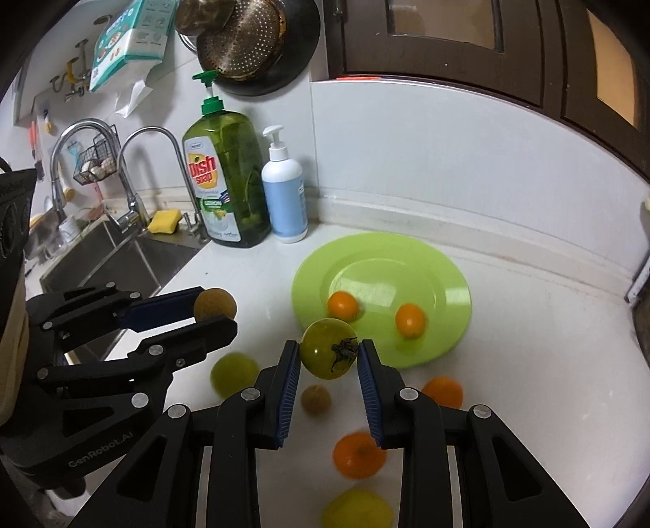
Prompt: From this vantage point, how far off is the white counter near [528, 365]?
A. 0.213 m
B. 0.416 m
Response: A.

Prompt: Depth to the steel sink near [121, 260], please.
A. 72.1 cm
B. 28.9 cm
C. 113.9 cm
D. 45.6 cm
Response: D.

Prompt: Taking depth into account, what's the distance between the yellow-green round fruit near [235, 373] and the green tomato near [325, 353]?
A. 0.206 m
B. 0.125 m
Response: B.

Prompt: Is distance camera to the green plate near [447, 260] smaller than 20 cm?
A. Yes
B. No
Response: B.

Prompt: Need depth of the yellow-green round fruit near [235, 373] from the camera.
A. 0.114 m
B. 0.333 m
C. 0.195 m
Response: C.

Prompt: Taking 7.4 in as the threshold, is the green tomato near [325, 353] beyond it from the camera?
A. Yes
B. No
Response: B.

